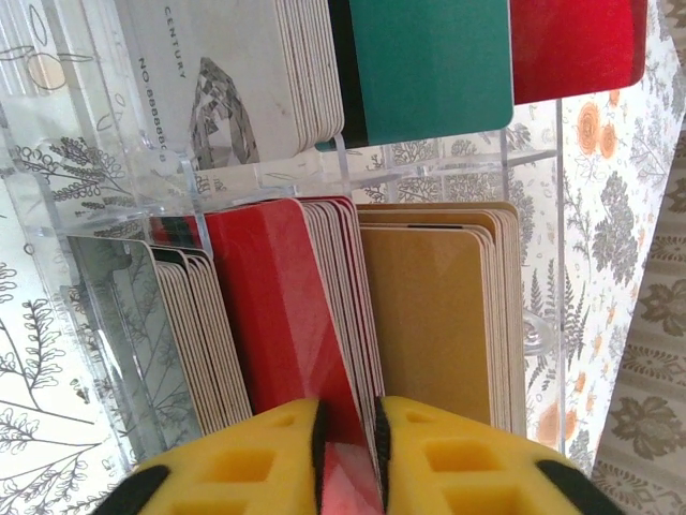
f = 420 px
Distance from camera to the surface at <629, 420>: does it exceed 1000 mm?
nope

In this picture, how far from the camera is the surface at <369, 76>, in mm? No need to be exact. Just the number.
89

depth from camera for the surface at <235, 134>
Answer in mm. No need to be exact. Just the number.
87

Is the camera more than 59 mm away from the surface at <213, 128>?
yep

